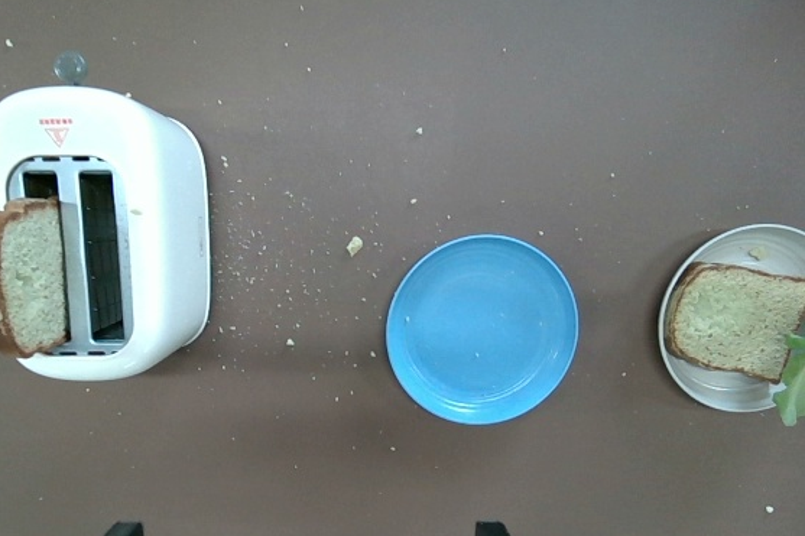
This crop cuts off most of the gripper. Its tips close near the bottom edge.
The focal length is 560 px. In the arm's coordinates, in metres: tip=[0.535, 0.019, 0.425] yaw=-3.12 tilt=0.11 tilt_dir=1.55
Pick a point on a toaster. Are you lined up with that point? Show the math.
Toaster: pixel (122, 165)
Going straight down, the gripper lands at: (339, 299)
Offset right in the picture ≈ -0.152 m
Offset up in the picture ≈ 0.129 m
Picture right, in the arm's axes = (cos(yaw), sin(yaw)) = (cos(-3.12), sin(-3.12)) = (-1.000, -0.022)
Picture up, in the arm's axes = (-sin(yaw), cos(yaw)) = (0.022, -1.000)
Move = offset right · picture right + offset up · picture up = -0.152 · (-1.000, -0.022) + 0.129 · (0.022, -1.000) = (0.155, -0.126) m
Goal = tip + move = (0.535, 0.019) + (0.155, -0.126) = (0.690, -0.107) m
Length of the move = √(0.155² + (-0.126)²) = 0.200 m
Lined up (within 0.02 m)? 0.200 ≥ 0.02, so no
